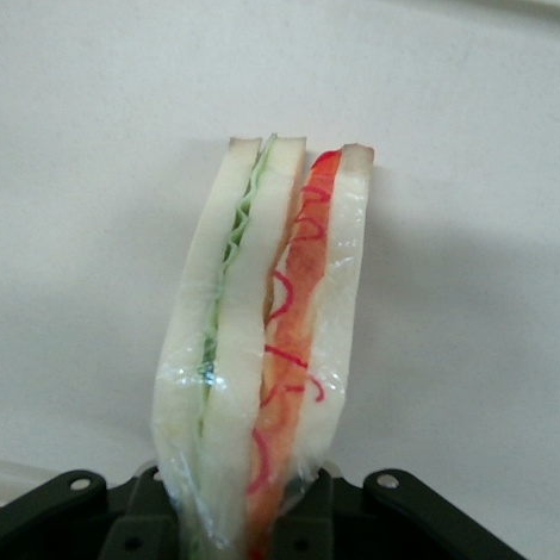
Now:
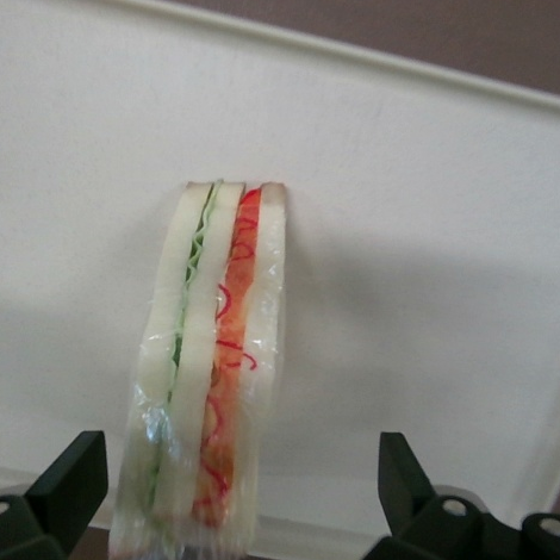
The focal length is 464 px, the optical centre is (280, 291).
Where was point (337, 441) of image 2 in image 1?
[401, 446]
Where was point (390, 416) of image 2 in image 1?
[464, 419]
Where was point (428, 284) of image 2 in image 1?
[517, 265]
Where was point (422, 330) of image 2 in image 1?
[507, 320]
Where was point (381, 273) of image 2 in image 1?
[461, 252]
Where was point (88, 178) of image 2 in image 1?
[120, 142]
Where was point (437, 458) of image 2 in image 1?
[518, 467]
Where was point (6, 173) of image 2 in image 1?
[27, 138]
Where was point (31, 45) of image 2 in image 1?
out of view
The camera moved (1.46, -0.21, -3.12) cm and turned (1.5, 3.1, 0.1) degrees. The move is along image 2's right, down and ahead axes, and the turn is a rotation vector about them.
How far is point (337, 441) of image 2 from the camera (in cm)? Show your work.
Same point in image 1: (401, 446)
Lens distortion: small
Corrected for the turn = (401, 446) rotated by (-1.5, -3.1, -0.1) degrees = (376, 457)
Disparity in x = 376 - 337 = 39 px
Pixels from centre = 376 - 280 = 96 px
Depth = (focal length * move right - pixels from centre * move ahead) / disparity = (464 * 1.46 - 96 * (-3.12)) / 39 = (677.44 - (-299.52)) / 39 = 976.96 / 39 = 25.1 cm
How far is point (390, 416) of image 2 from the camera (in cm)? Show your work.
Same point in image 1: (464, 419)
Lens distortion: small
Corrected for the turn = (464, 419) rotated by (-1.5, -3.1, -0.1) degrees = (437, 429)
Disparity in x = 437 - 390 = 47 px
Pixels from centre = 437 - 280 = 157 px
Depth = (focal length * move right - pixels from centre * move ahead) / disparity = (464 * 1.46 - 157 * (-3.12)) / 47 = (677.44 - (-489.84)) / 47 = 1167.28 / 47 = 24.8 cm
